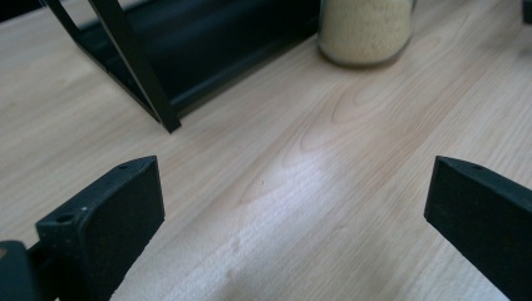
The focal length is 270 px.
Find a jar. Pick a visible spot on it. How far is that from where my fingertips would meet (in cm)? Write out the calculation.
Where the fingertips would meet: at (289, 168), depth ≈ 11.4 cm
Jar: at (364, 31), depth ≈ 18.4 cm
Ahead = object depth - fingertip depth = 18.4 - 11.4 = 7.0 cm
Right of the fingertips ≈ 5.7 cm
Down from the fingertips ≈ -8.8 cm
Total distance = sqrt(ahead^2 + right^2 + down^2) = sqrt(7.0^2 + 5.7^2 + (-8.8)^2) = 12.6 cm
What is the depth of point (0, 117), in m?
0.226
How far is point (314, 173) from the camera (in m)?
0.150
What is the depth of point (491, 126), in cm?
15.5
